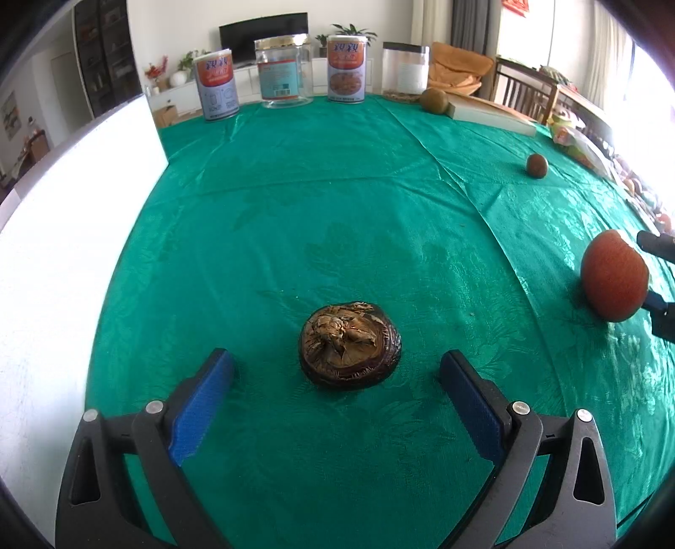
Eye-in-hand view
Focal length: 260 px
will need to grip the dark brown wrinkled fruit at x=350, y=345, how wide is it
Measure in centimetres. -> 4.0
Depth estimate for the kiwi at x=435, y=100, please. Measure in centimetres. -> 31.6
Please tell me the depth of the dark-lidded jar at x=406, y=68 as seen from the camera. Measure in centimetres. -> 31.7
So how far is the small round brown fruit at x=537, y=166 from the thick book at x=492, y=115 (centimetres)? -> 18.3
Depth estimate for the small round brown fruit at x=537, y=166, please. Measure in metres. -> 0.214
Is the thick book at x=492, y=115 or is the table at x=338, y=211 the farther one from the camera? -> thick book
